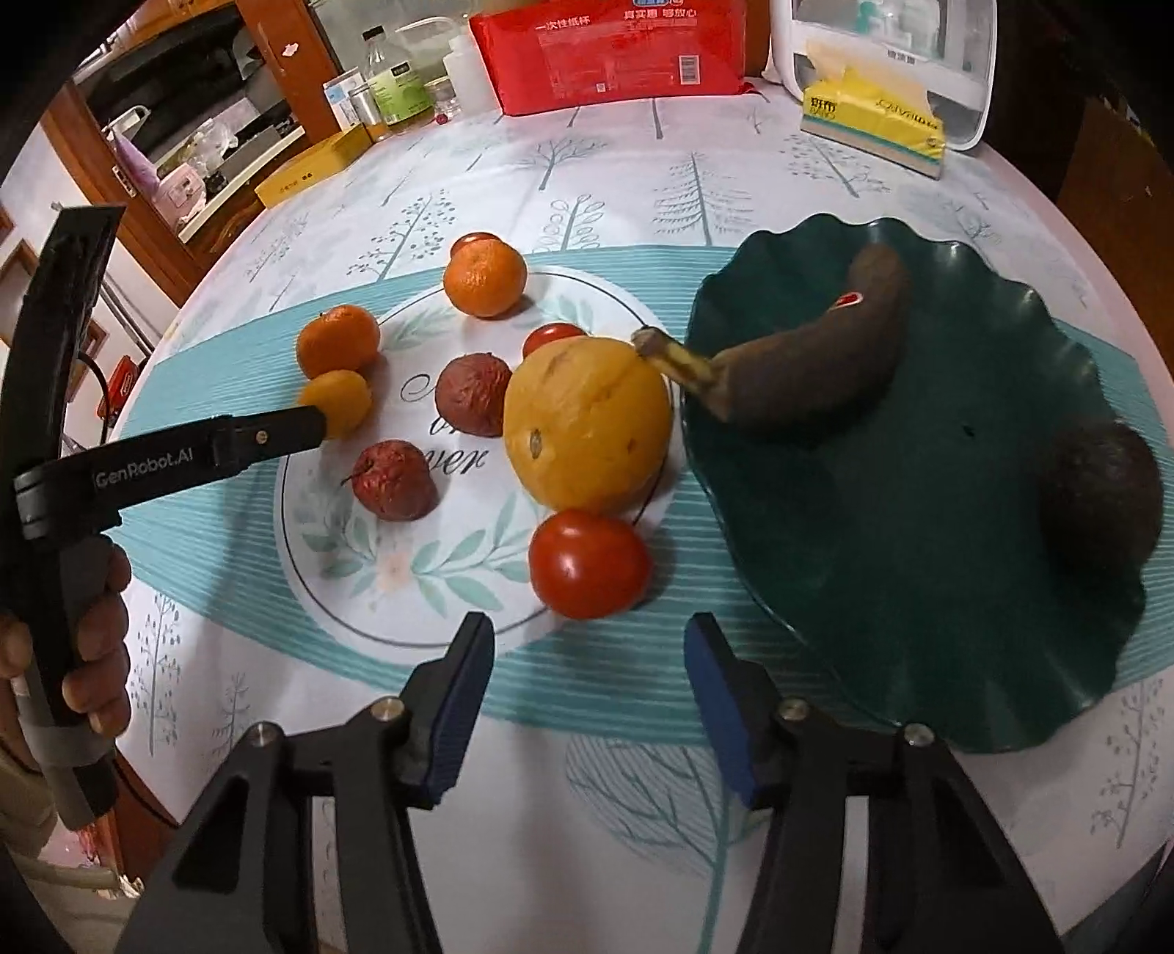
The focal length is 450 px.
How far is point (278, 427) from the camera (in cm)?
14.2
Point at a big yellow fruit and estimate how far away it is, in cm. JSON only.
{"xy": [588, 412], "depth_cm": 11.6}
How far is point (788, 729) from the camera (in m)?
0.067
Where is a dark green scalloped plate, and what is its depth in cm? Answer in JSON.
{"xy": [886, 534], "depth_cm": 12.6}
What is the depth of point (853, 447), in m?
0.140
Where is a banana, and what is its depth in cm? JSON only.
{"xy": [780, 379], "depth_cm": 12.0}
